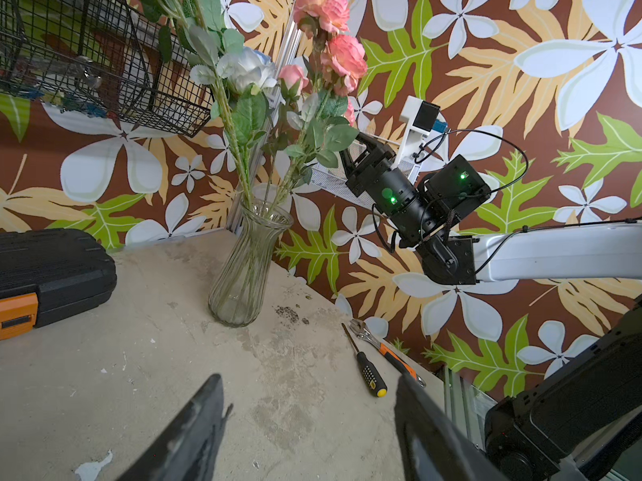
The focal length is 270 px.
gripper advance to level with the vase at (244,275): 35 centimetres
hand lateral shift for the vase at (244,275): left 12 centimetres
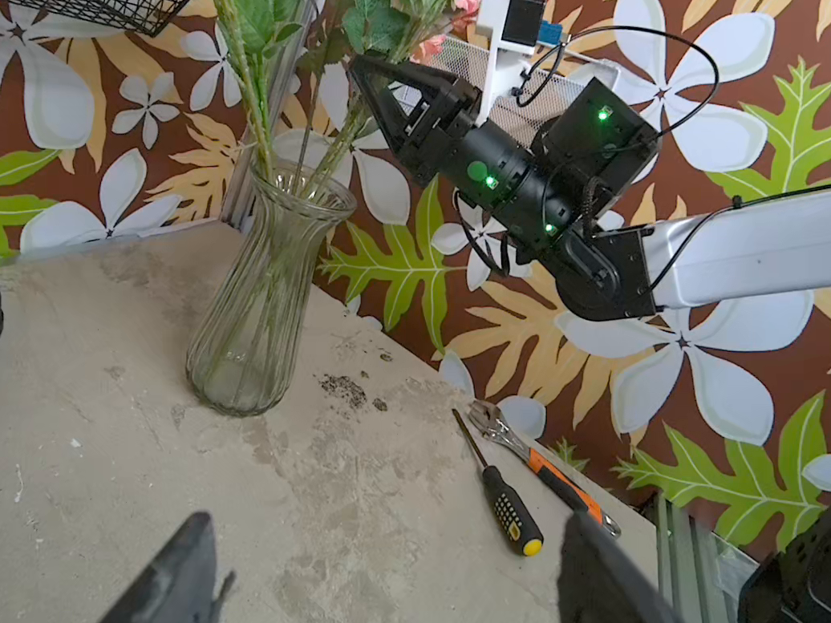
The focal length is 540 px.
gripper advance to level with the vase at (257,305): 35 centimetres
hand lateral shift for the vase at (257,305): left 12 centimetres
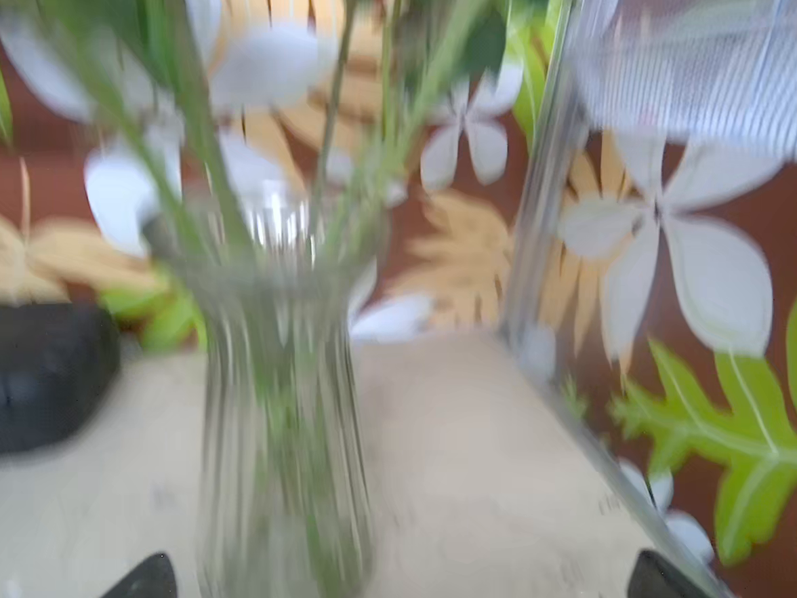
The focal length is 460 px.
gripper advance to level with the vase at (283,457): 10 centimetres
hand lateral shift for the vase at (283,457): left 6 centimetres
